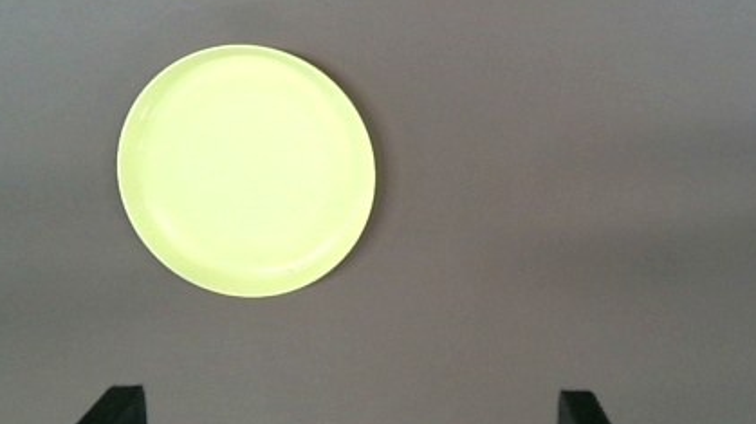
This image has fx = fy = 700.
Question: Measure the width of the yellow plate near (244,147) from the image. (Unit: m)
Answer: 0.187 metres

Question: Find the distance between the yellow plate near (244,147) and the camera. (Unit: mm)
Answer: 511 millimetres

